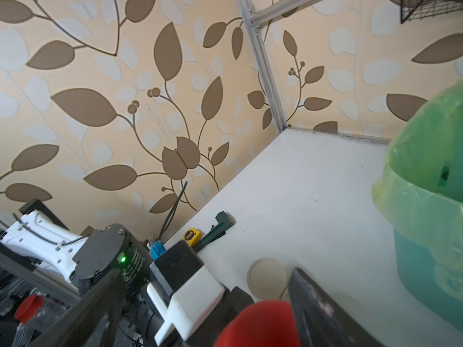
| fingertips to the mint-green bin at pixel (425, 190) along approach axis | 10 cm |
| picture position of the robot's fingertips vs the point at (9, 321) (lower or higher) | higher |
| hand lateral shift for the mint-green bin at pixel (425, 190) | 21 cm right |
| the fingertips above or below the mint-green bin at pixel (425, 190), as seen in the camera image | below |
